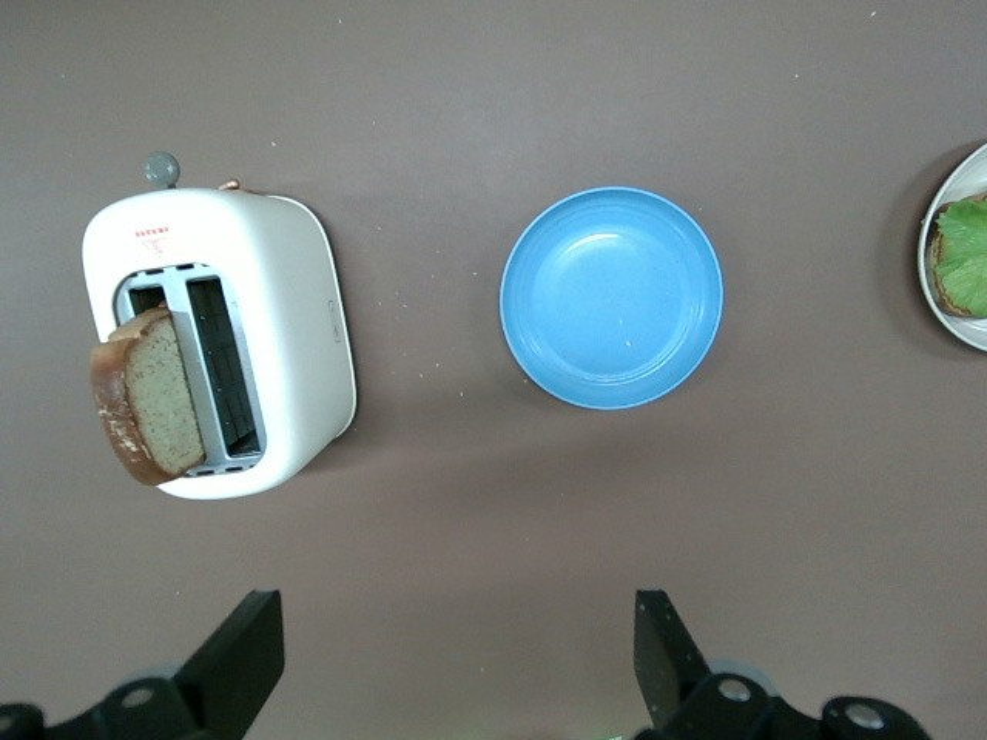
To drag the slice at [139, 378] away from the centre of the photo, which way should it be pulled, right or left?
Left.
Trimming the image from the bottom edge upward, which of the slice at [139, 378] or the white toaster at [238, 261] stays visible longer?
The white toaster.
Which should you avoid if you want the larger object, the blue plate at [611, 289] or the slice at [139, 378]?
The slice.
